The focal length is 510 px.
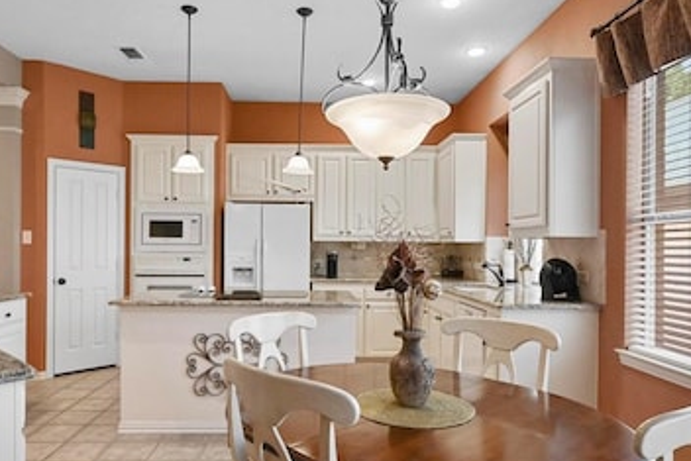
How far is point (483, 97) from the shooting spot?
5021 mm

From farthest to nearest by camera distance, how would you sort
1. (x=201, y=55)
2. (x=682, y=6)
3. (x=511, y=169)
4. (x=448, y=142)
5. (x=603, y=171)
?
(x=448, y=142) > (x=201, y=55) > (x=511, y=169) > (x=603, y=171) > (x=682, y=6)

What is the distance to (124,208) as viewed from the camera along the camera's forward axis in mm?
4952

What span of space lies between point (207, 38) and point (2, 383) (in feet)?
11.0

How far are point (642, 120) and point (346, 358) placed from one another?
209 centimetres

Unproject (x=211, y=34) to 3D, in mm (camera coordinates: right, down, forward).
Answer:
(-1053, -1509, 3947)

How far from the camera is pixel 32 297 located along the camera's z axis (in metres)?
4.32

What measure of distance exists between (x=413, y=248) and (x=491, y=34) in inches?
119

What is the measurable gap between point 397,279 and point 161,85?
14.5 feet

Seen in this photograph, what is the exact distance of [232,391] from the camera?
1.27 meters

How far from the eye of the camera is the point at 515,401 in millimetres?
1620

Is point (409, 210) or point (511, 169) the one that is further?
point (409, 210)

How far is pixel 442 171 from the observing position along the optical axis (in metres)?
5.38

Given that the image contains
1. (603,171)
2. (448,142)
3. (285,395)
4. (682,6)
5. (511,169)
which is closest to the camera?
(285,395)

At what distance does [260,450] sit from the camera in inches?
47.0

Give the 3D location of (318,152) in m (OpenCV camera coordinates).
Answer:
(-0.31, -0.83, 5.49)

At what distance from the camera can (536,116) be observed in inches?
125

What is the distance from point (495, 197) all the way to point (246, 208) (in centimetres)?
237

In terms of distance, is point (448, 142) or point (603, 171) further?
point (448, 142)

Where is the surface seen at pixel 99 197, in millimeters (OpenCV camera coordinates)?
(-2385, -317, 4792)

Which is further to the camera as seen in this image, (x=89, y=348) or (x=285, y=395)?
(x=89, y=348)

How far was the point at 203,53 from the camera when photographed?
4.34 meters

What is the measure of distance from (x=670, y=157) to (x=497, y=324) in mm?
1276
